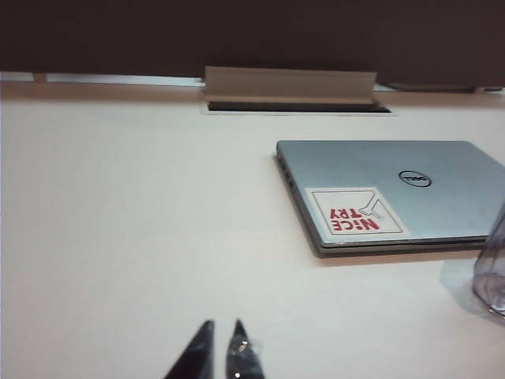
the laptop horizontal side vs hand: right
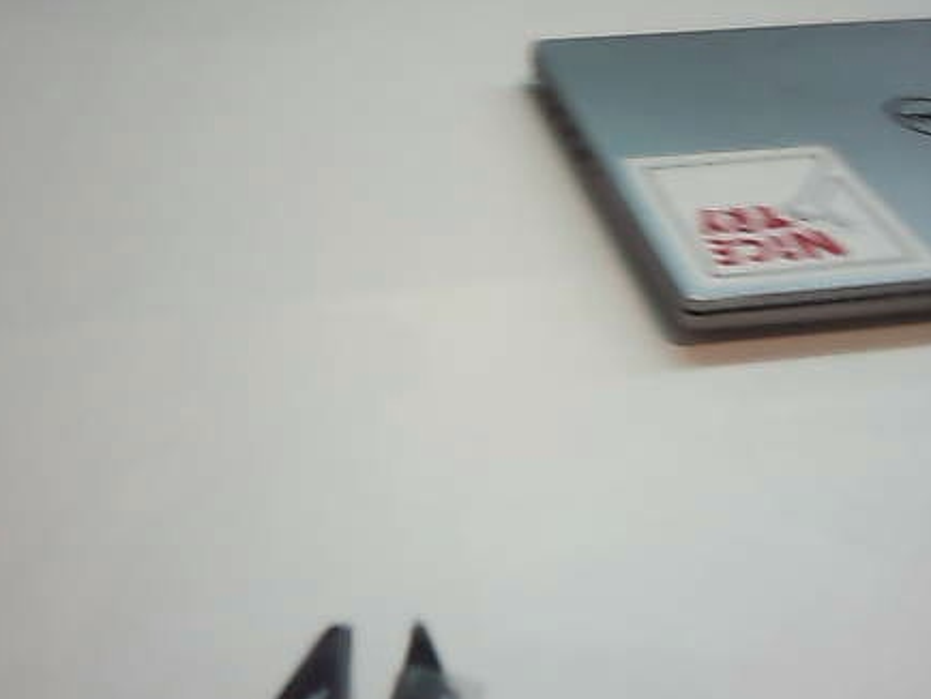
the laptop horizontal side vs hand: right
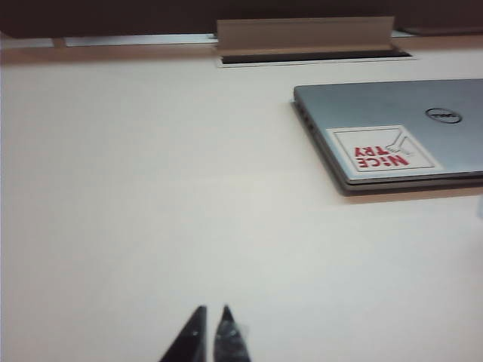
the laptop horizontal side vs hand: right
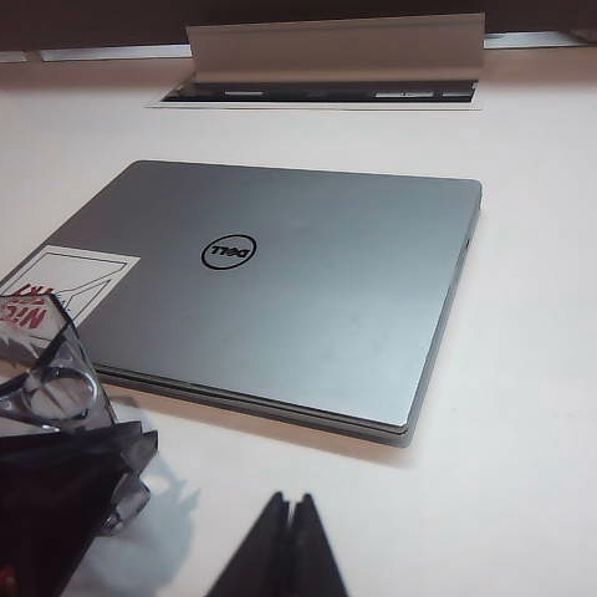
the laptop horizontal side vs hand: left
